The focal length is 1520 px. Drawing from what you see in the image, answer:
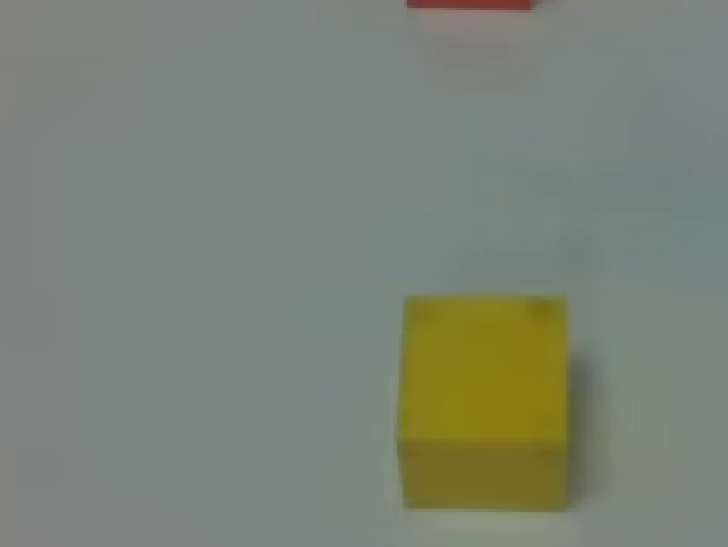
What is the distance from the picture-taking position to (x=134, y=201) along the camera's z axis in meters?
0.443

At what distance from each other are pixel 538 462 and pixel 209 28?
196mm

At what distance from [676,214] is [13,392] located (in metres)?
0.187

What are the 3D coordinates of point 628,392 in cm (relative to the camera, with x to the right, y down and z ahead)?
(6.9, 3.1, 39.5)

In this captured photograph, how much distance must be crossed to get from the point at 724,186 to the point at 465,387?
0.403ft

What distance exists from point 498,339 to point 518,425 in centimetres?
2.3

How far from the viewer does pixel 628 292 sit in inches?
16.30

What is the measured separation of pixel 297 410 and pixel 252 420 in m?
0.012

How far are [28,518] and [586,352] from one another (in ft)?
0.484

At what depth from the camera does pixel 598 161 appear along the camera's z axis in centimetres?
44.1

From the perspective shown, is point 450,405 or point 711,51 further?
point 711,51

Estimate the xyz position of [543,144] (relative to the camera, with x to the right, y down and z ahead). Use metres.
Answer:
(0.053, -0.038, 0.446)

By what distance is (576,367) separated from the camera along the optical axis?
0.401 metres

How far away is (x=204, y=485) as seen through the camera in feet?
1.275

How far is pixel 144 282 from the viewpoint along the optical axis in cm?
42.6

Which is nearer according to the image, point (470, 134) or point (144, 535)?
point (144, 535)

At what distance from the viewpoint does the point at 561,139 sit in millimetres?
447

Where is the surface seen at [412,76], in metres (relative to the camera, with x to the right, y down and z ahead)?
(0.015, -0.060, 0.465)

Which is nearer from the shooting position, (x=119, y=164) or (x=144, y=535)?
(x=144, y=535)

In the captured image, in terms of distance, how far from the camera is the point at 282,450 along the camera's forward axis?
15.46 inches

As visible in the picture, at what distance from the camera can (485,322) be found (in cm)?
36.4
